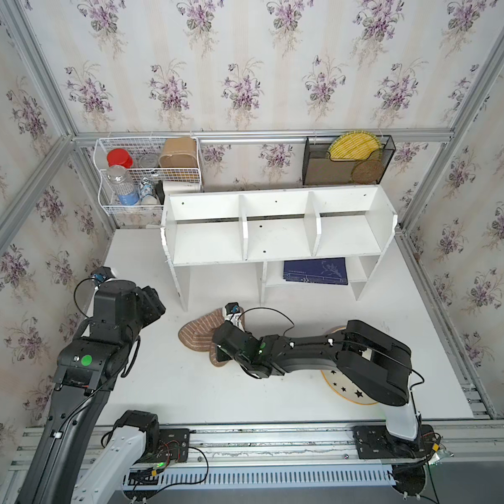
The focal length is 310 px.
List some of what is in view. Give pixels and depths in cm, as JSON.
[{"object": "aluminium mounting rail", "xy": [491, 444], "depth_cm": 75.8}]
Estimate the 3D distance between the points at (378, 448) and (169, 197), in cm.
80.6
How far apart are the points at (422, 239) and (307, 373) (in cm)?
72.3
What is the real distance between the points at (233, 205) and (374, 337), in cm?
47.2
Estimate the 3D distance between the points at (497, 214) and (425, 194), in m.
0.296
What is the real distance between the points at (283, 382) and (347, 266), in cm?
39.1
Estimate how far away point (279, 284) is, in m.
0.924
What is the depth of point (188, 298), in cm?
101.7
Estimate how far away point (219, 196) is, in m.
0.816
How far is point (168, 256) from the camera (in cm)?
76.8
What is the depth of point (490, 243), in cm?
89.2
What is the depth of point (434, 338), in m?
0.941
